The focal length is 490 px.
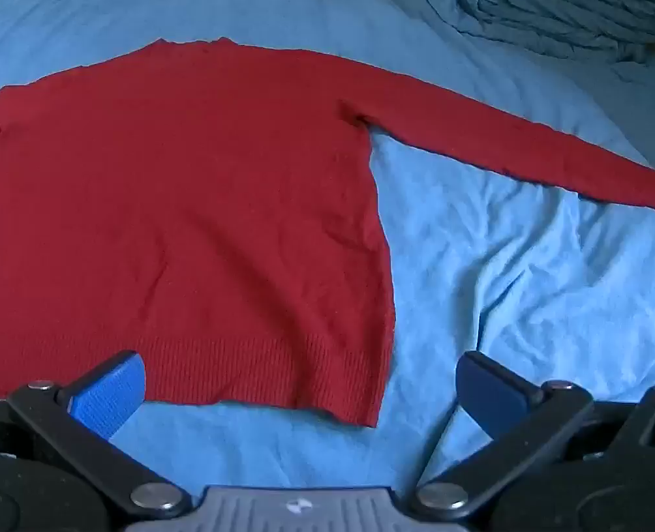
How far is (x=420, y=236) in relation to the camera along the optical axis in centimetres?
45.2

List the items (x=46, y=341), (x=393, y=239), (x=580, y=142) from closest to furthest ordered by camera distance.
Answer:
1. (x=46, y=341)
2. (x=393, y=239)
3. (x=580, y=142)

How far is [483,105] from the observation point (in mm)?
591

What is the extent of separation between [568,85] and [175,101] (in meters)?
0.61

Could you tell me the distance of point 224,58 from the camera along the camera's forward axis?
0.65 metres

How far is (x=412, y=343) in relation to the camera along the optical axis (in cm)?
37.3

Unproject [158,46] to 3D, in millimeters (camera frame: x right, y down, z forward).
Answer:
(-263, -348, 677)

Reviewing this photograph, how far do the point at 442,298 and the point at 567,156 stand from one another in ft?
0.96

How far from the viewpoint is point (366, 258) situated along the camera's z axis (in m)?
0.42

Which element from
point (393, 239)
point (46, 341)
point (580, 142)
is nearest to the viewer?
point (46, 341)

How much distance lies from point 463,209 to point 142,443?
14.58 inches

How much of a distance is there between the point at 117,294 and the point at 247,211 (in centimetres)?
14.5

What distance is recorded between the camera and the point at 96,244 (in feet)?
1.35

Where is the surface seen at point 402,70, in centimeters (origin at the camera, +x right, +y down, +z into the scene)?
(11.5, -29.4, 68.5)

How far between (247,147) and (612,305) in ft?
1.36

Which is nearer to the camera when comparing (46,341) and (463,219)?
(46,341)

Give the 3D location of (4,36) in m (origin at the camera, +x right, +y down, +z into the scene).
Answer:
(-0.686, -0.494, 0.784)

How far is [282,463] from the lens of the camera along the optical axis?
303 millimetres

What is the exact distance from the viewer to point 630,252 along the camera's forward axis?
455 mm

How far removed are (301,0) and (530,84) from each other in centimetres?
50.6

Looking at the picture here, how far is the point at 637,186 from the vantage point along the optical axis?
1.707 feet

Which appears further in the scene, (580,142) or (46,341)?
(580,142)

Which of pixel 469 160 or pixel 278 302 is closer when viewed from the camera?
pixel 278 302
